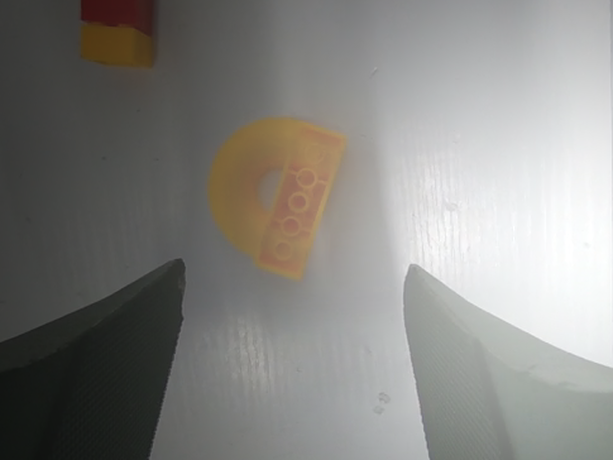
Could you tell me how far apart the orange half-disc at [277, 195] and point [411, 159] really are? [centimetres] 4.5cm.
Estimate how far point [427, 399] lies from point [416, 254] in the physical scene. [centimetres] 5.7cm.
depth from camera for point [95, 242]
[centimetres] 16.8cm.
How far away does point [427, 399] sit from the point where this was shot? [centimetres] 12.1cm.
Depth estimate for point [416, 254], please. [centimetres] 16.7cm.
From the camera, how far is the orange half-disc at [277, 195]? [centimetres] 15.5cm.
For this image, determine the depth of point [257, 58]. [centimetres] 15.5cm.
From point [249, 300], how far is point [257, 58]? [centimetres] 8.0cm.
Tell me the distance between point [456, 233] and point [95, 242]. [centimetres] 12.2cm.
